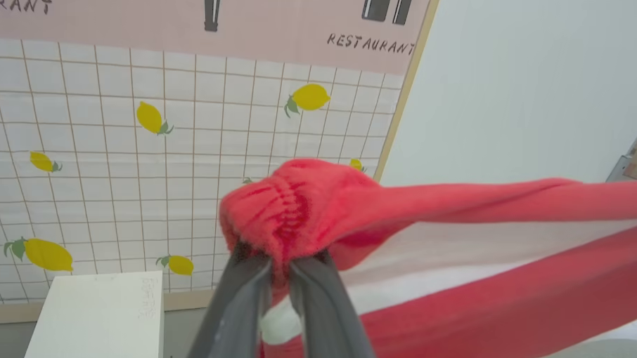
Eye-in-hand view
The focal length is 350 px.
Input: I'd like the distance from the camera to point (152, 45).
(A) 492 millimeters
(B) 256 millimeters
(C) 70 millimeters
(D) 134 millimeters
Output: (A)
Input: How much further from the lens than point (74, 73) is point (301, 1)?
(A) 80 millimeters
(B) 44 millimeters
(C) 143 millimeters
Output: (A)
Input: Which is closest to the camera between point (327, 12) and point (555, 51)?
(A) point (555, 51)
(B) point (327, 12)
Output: (B)
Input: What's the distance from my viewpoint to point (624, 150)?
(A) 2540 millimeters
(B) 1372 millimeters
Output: (B)
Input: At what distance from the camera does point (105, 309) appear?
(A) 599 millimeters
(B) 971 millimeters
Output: (A)
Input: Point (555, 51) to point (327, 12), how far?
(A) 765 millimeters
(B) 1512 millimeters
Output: (A)
